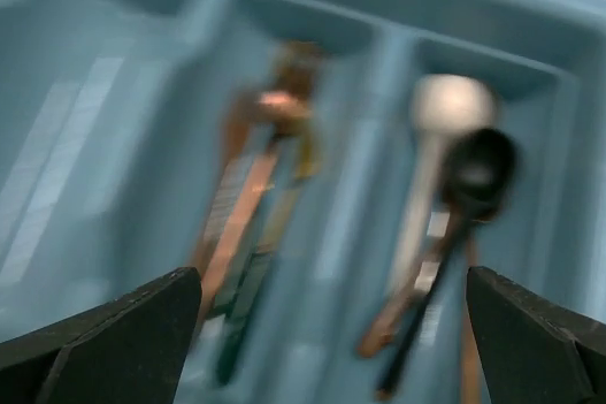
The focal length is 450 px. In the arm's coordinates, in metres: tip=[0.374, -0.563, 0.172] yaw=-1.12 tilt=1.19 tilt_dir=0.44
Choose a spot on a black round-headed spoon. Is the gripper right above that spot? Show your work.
Black round-headed spoon: pixel (483, 158)
Where the gripper would land: (329, 305)
Offset right in the picture ≈ 0.094 m
Offset up in the picture ≈ 0.092 m
Picture right, in the arm's axes = (cos(yaw), sin(yaw)) = (cos(-1.12), sin(-1.12)) = (0.436, -0.900)
Picture up, in the arm's axes = (-sin(yaw), cos(yaw)) = (0.900, 0.436)
Move = offset right × picture right + offset up × picture up = 0.094 × (0.436, -0.900) + 0.092 × (0.900, 0.436) = (0.124, -0.044) m
Goal = tip + move = (0.374, -0.563) + (0.124, -0.044) = (0.498, -0.607) m
Length of the move = √(0.124² + (-0.044)²) = 0.132 m
Lined up (within 0.02 m)? 0.132 ≥ 0.02, so no
